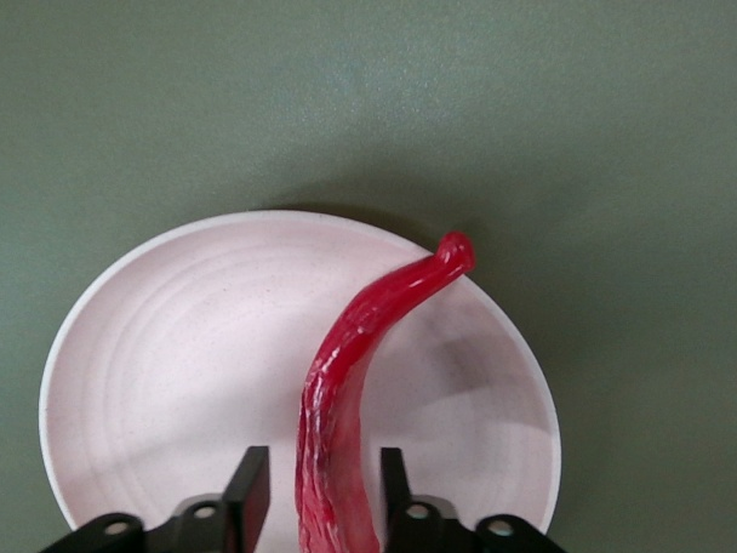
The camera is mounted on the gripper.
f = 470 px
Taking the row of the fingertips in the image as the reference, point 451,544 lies below it.
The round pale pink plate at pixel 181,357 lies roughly 74 millimeters from the fingertips.
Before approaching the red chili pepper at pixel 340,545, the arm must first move 6 millimeters to the right and 27 millimeters down.
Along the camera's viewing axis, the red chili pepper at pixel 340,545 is 168 millimeters out.
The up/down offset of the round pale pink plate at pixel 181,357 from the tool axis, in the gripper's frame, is 36 millimeters up.
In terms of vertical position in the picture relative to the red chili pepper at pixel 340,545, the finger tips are further up.
